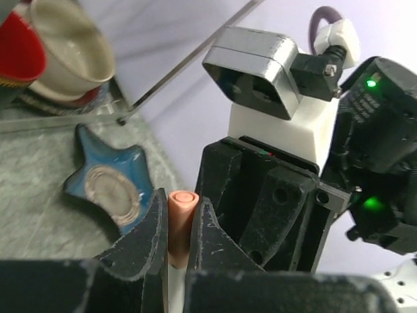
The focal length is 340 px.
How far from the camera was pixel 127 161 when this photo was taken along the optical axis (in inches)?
22.82

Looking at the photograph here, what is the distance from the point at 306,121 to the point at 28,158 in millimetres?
403

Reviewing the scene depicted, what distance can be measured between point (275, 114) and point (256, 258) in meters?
0.07

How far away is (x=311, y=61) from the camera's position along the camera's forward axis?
147mm

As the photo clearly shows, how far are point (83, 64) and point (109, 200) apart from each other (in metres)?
0.23

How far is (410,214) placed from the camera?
247mm

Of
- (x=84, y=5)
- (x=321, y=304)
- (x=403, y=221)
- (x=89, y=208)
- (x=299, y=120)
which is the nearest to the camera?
(x=321, y=304)

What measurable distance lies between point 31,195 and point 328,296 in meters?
0.46

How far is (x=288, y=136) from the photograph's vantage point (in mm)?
177

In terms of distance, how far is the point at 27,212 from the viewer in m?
0.40

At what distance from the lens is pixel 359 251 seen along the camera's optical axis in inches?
27.64

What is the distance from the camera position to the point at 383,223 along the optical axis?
251 millimetres

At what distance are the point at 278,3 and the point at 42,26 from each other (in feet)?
1.43

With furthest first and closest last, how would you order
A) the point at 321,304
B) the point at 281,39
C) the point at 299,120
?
the point at 299,120 → the point at 281,39 → the point at 321,304

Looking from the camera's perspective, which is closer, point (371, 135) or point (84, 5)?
point (371, 135)

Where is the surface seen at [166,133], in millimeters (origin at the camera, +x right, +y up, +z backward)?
(-100, 53, -804)

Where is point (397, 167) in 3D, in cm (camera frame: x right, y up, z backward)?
(12.9, -0.8, -23.0)

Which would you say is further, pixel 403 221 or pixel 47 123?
pixel 47 123

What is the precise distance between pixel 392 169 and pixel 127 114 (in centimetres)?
52.1

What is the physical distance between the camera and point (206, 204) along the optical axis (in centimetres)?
12.9

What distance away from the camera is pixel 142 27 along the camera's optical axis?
77.7 centimetres

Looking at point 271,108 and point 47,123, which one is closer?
point 271,108

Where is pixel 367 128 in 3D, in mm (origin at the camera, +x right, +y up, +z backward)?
(97, 17, -208)
